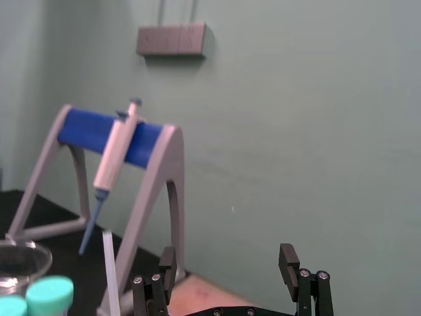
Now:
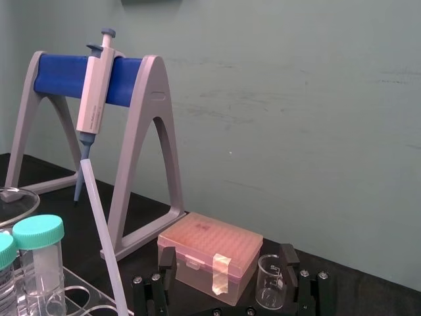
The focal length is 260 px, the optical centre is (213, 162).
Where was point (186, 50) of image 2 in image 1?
[200, 109]
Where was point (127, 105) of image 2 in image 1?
[144, 166]
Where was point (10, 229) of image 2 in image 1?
[23, 293]
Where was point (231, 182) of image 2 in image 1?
[232, 238]
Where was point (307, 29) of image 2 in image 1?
[313, 103]
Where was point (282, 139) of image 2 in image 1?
[285, 201]
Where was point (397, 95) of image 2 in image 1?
[397, 172]
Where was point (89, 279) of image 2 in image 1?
out of view
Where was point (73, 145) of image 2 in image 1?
[82, 188]
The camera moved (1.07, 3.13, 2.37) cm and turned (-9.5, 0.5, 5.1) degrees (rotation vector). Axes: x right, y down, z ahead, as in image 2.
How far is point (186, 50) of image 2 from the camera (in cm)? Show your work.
Same point in image 1: (200, 109)
Lens distortion: small
With the camera's turn undone = (200, 109) rotated by (9.5, -0.5, -5.1) degrees = (190, 64)
Parallax in y = 64 − 50 = 14 px
Pixels from centre = 64 − 162 = -98 px
Depth = (focal length × move down − pixels from centre × move ahead) / parallax = (260 × 3.13 − (-98) × 2.37) / 14 = (813.8 − (-232.26)) / 14 = 1046.06 / 14 = 74.7 cm
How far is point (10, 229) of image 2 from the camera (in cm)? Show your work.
Same point in image 1: (23, 293)
Lens distortion: small
With the camera's turn undone = (23, 293) rotated by (9.5, -0.5, -5.1) degrees = (43, 258)
Parallax in x = 43 − 10 = 33 px
Pixels from centre = 43 − 213 = -170 px
Depth = (focal length × move right − pixels from centre × move ahead) / parallax = (260 × 1.07 − (-170) × 2.37) / 33 = (278.2 − (-402.9)) / 33 = 681.1 / 33 = 20.6 cm
